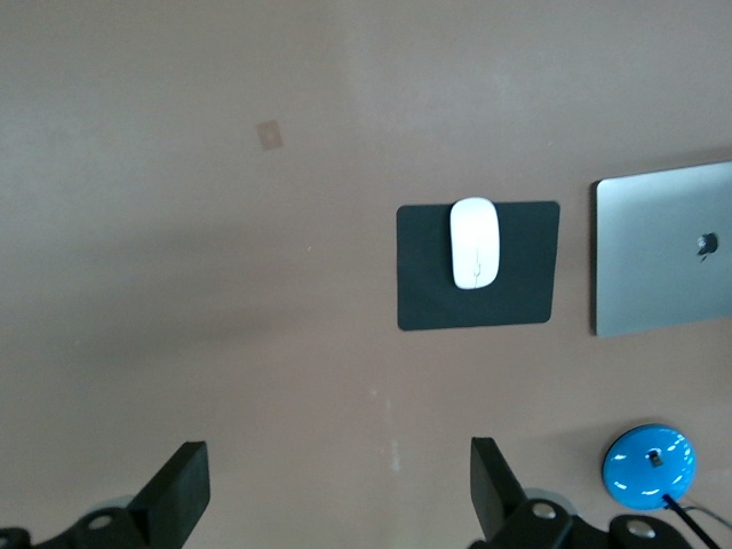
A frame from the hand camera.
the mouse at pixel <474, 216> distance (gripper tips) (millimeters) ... 413
